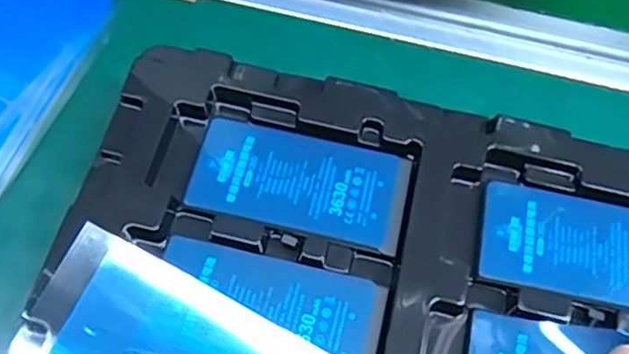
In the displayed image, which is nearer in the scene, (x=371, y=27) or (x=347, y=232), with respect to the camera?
(x=347, y=232)

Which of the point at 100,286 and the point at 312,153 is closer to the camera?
the point at 100,286

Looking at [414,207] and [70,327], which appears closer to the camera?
[70,327]

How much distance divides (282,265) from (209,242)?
0.031m

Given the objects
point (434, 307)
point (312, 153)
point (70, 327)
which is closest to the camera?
point (70, 327)

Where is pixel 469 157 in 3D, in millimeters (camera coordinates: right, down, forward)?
(65, -8, 273)

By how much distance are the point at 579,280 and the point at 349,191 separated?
9.6 cm

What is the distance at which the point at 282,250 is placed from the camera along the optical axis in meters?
0.258

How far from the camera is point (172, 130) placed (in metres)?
0.277

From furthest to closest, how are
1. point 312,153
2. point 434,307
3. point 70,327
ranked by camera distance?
point 312,153 > point 434,307 > point 70,327

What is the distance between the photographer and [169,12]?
1.224ft

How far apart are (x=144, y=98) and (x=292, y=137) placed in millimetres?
65

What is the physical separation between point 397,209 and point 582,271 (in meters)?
0.076

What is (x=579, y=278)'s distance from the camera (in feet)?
0.835

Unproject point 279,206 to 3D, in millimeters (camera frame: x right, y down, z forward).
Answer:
(-14, 12, 263)

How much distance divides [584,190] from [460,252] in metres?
0.063

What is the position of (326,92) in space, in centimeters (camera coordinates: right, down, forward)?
(0.5, -3.7, 28.4)

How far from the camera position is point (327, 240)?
25.4 centimetres

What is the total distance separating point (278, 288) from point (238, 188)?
0.150 feet

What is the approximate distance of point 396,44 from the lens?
37.1cm

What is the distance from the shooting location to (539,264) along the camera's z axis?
0.843 feet

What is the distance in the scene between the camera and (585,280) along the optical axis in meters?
0.255

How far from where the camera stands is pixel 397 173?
0.272 m
